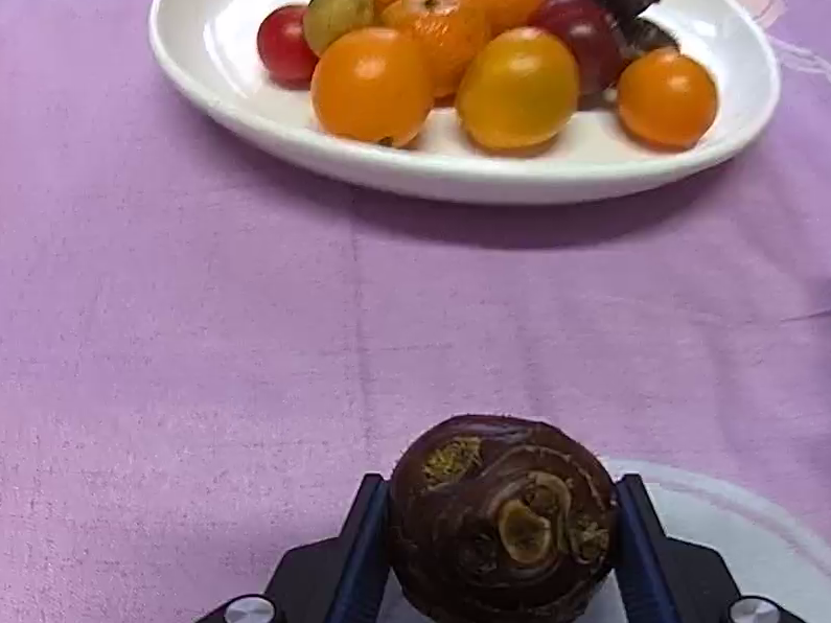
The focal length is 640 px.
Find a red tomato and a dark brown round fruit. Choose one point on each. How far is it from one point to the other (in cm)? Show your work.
Red tomato: pixel (285, 54), depth ≈ 19.9 cm
Dark brown round fruit: pixel (500, 526), depth ≈ 10.1 cm
Gap in the image plane ≈ 14.8 cm
Depth gap = 19.9 - 10.1 = 9.8 cm
Total distance = √(gap in the image plane² + depth gap²) = √(14.8² + 9.8²) = 17.8 cm
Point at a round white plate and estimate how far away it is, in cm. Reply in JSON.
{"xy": [209, 7], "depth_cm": 22.4}
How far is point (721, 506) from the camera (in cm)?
15.4
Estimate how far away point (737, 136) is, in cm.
18.7
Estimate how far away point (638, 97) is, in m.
0.204
